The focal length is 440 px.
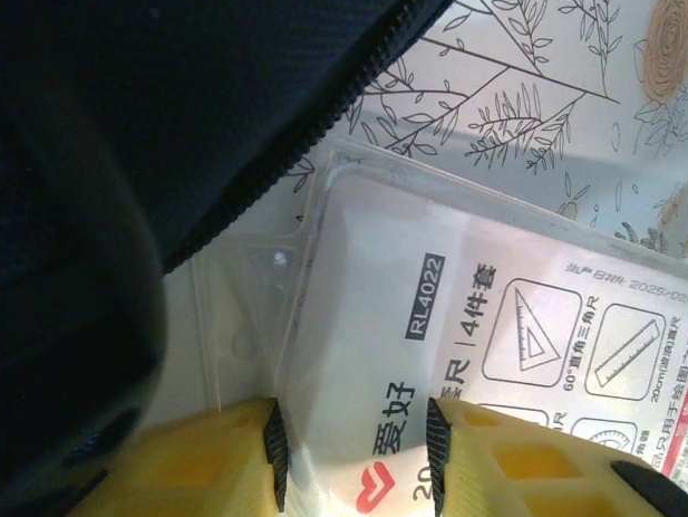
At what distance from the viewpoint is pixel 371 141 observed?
0.294 feet

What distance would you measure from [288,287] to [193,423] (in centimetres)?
3.0

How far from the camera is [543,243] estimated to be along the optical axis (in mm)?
111

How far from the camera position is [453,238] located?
0.10 m

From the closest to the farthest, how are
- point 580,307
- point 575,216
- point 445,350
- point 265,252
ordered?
point 265,252 → point 445,350 → point 580,307 → point 575,216

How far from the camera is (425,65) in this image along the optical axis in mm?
92

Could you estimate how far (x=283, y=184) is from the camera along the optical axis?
0.259 ft

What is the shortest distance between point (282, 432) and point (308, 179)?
5.0 cm

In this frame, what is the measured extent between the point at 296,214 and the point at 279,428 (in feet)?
0.13

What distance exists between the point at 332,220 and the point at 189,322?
32 millimetres

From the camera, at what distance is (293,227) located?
81 mm

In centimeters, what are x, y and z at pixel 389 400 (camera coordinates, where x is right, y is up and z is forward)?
(1.0, -3.1, 9.5)

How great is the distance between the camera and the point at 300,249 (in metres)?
0.08

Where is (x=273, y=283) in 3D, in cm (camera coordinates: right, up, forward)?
(-1.3, -0.5, 8.2)

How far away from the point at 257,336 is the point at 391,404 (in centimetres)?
3.4

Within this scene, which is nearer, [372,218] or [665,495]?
[665,495]

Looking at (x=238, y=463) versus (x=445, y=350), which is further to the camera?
(x=445, y=350)

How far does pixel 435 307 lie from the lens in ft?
0.32

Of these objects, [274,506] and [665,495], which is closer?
[665,495]

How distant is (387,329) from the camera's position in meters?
0.09

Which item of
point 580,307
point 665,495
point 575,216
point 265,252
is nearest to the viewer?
point 665,495

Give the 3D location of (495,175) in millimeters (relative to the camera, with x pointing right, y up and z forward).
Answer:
(41, 22, 116)

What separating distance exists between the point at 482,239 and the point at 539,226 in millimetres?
27
